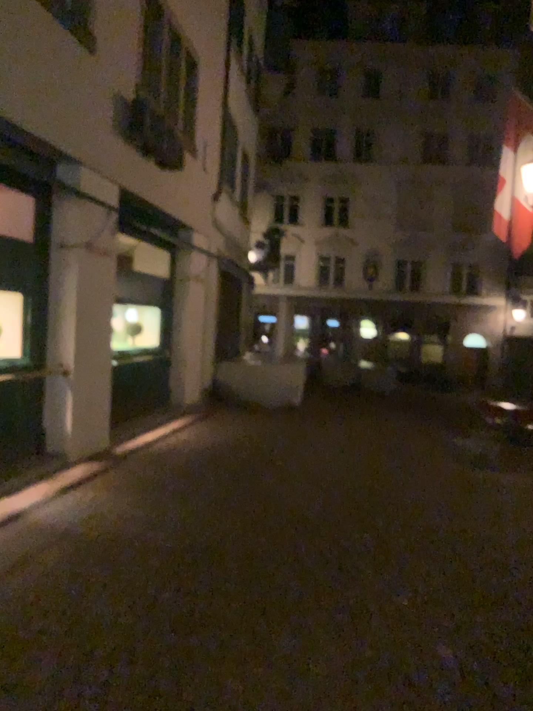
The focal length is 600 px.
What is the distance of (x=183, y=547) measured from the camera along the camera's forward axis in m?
4.28

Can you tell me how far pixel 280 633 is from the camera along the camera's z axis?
3.18 metres

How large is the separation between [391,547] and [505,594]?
886 millimetres

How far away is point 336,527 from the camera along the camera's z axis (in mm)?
4859

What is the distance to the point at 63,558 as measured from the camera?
391cm

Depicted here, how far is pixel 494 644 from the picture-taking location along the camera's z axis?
128 inches

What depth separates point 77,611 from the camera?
10.7ft

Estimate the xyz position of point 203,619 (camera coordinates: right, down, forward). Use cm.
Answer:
(-34, 148, 327)

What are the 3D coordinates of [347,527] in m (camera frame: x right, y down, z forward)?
(0.66, 1.46, 4.88)

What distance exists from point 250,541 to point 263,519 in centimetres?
51

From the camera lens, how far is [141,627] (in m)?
3.13

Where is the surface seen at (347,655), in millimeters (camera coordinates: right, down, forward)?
(410, 1545, 3014)

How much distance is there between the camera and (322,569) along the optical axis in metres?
4.05

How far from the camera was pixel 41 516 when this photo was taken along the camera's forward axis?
15.1 ft
